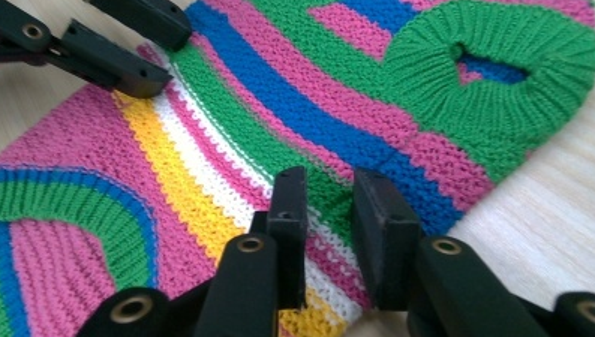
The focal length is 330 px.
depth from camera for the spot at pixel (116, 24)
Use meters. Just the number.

0.191

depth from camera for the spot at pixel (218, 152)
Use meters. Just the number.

0.115

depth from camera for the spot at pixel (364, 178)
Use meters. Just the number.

0.085

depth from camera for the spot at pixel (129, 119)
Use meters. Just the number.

0.148

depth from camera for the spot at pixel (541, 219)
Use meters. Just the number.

0.098

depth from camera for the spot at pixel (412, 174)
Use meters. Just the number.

0.087

